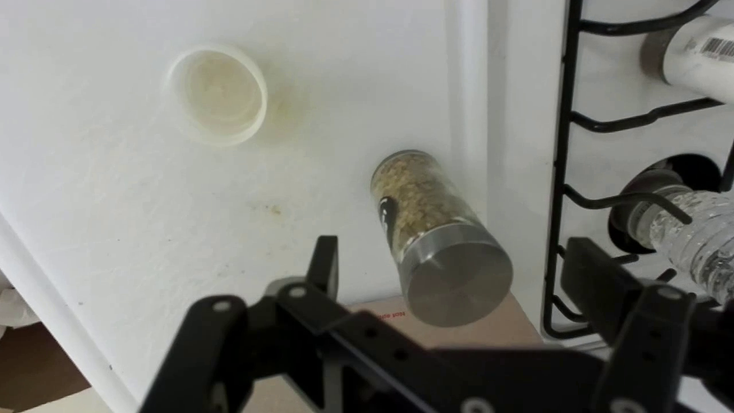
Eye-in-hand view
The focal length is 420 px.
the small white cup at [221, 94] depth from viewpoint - 0.203 meters
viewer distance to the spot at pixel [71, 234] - 0.235 meters
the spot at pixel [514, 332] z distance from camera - 0.251 meters
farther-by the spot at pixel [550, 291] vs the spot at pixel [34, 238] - 0.130 meters
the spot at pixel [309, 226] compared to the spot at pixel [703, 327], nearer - the spot at pixel [703, 327]
